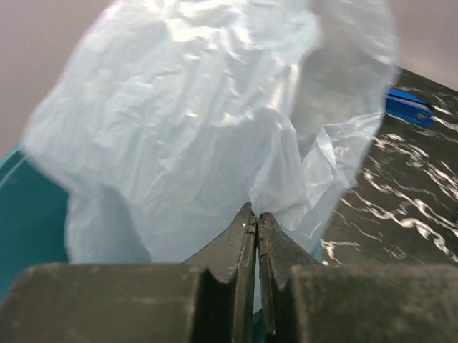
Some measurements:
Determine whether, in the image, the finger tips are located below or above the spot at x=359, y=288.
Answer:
Above.
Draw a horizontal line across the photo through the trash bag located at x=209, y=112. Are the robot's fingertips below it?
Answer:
Yes.
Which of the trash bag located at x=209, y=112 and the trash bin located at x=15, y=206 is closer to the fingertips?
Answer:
The trash bag.
